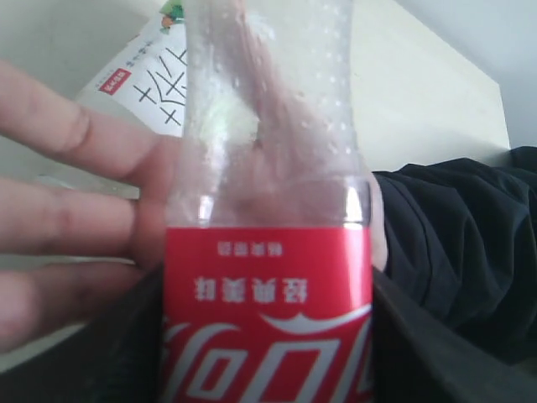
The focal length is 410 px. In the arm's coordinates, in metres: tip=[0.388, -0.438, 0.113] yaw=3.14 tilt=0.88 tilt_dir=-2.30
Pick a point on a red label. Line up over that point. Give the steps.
Red label: at (267, 306)
Spot straight below the gripper: (112, 293)
Error right in the picture ≈ -0.026 m (as if seen from straight overhead; perspective puts the point's pixel right of the landing spot)
Error up in the picture ≈ -0.002 m
Picture right, in the arm's axes = (cos(yaw), sin(yaw)) = (cos(3.14), sin(3.14)) = (-1.000, 0.002)
Picture up, in the arm's axes = (-sin(yaw), cos(yaw)) = (-0.002, -1.000)
Move = error right × picture right + error up × picture up = -0.026 × (-1.000, 0.002) + (-0.002) × (-0.002, -1.000) = (0.026, 0.002) m
Goal = tip + move = (0.388, -0.438) + (0.026, 0.002) = (0.414, -0.436) m
Distance to move = √(0.026² + 0.002²) = 0.026 m
Already lined up (within 0.02 m)? 0.026 ≥ 0.02, so no
